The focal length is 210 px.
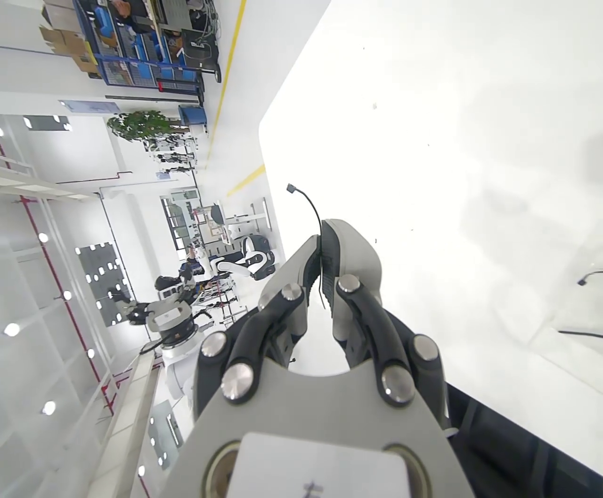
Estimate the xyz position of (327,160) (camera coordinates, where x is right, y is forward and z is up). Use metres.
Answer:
(0.015, 0.414, 0.144)

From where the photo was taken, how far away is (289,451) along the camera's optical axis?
0.150ft

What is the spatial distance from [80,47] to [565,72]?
517.9cm

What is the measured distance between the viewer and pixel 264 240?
3.023 m

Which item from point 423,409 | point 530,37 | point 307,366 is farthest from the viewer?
point 307,366

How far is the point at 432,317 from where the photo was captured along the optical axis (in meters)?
0.302

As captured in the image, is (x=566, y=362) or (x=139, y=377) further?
(x=139, y=377)

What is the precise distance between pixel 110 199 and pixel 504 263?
7.392 meters

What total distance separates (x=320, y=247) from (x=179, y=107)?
17.489 feet

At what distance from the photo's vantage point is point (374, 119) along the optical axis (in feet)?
0.975

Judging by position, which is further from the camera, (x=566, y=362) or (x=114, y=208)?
(x=114, y=208)

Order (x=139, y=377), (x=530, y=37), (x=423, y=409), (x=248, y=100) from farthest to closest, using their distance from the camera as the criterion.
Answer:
(x=139, y=377) > (x=248, y=100) > (x=530, y=37) > (x=423, y=409)

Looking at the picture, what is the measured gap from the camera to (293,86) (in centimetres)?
45.1

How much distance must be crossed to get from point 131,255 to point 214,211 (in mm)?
4631

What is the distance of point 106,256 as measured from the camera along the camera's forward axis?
17.441ft

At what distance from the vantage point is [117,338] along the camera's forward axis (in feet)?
16.917

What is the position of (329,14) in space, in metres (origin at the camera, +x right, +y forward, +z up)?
(0.014, 0.316, 0.328)

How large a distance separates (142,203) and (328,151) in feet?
22.660

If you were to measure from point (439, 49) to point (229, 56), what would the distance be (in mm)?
3423

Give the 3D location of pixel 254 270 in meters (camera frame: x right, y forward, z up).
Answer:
(-0.857, 2.740, -0.494)

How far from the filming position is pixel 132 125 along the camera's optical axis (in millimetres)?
4023

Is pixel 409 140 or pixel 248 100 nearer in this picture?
pixel 409 140

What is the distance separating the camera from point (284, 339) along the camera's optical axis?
82 mm
